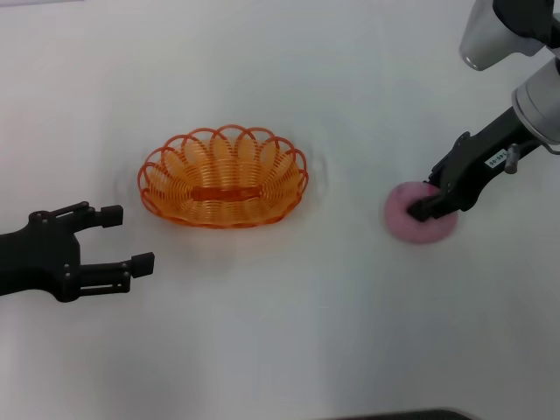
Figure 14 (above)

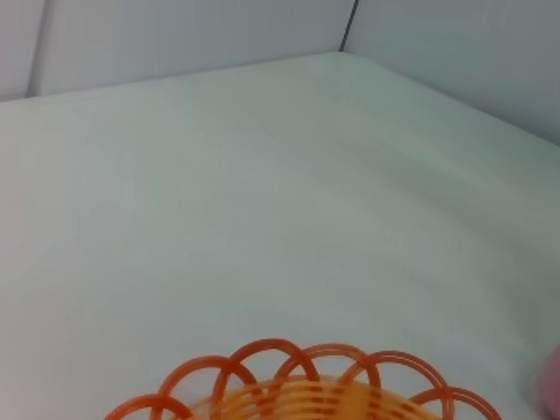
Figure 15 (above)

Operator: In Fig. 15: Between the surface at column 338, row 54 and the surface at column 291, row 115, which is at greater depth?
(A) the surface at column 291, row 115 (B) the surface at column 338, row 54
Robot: B
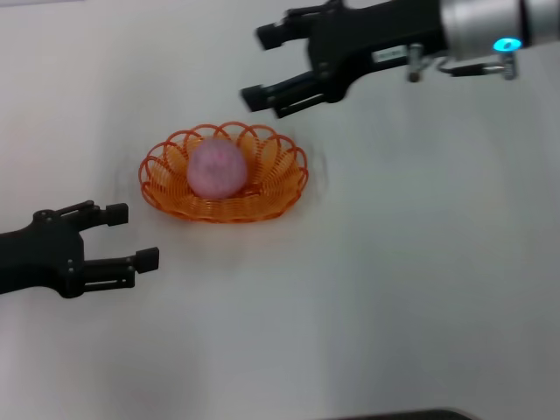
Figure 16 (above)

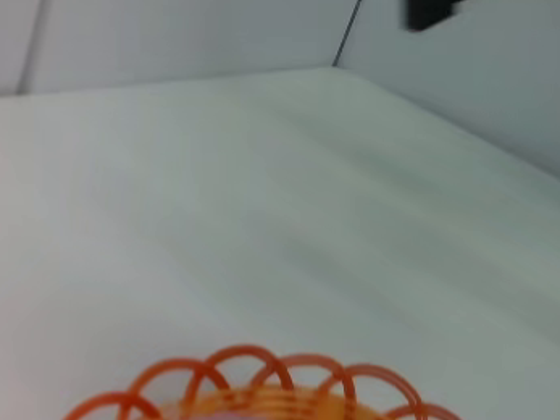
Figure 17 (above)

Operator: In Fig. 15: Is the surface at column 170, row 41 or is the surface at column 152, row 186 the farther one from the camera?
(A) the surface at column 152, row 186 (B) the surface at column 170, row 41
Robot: B
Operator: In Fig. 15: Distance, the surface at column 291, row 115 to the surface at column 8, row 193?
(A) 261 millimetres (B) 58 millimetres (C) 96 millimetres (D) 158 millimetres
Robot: A
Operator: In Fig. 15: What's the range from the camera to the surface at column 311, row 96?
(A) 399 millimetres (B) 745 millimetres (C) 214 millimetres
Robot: B
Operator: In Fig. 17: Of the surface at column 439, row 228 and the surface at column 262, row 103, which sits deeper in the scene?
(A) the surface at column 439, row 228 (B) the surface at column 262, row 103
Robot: B
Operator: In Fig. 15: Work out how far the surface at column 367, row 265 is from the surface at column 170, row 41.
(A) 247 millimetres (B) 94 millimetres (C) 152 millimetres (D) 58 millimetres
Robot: A
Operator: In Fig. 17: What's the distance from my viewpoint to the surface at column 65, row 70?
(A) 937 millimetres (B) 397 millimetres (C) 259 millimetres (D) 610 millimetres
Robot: D
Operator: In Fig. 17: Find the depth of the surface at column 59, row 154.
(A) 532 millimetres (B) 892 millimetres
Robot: A
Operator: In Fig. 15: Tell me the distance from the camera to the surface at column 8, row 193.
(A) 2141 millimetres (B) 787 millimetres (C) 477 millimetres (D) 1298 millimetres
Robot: C
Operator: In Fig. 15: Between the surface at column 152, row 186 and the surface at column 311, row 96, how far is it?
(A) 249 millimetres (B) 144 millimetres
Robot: A
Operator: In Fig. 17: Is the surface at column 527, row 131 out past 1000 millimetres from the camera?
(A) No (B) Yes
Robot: A
